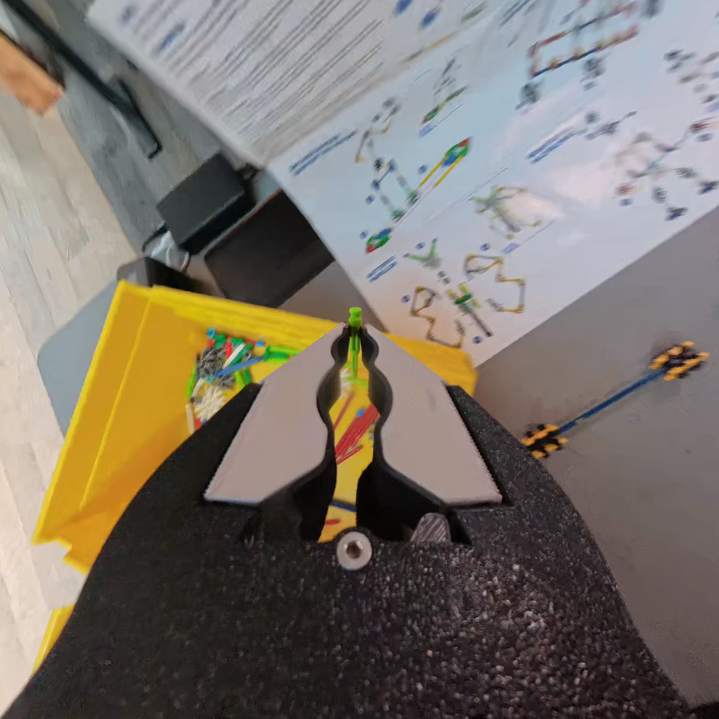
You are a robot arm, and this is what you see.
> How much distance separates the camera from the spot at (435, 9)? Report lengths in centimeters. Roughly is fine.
18
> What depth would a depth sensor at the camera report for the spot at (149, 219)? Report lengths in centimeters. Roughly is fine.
133
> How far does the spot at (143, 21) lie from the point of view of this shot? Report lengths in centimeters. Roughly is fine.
13
